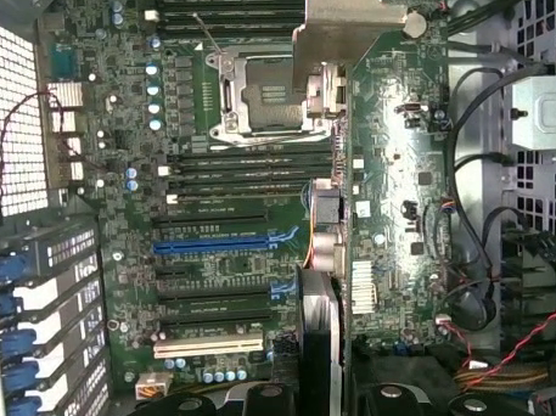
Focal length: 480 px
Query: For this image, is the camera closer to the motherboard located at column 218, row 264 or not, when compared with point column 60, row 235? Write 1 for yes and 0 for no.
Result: 0
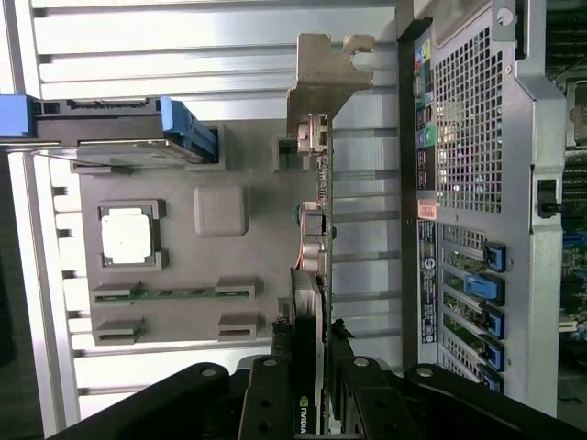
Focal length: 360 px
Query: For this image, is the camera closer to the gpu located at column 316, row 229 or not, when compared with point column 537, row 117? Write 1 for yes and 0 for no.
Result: 1
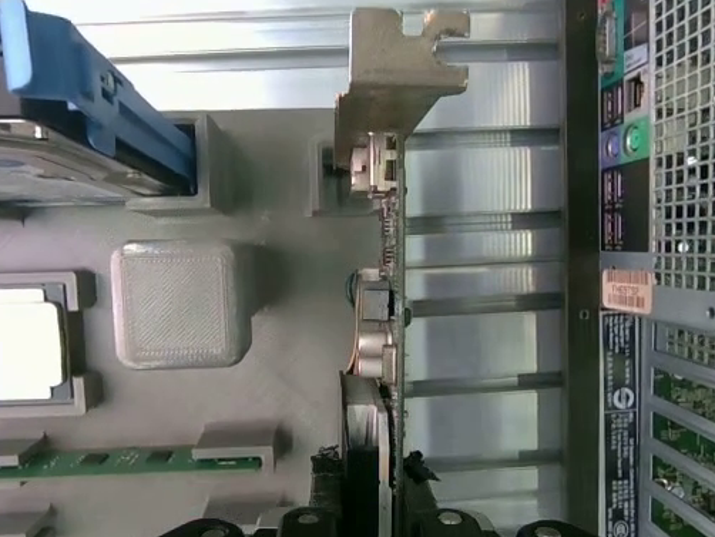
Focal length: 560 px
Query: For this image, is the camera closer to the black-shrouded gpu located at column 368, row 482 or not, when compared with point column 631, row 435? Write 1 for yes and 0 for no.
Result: 1
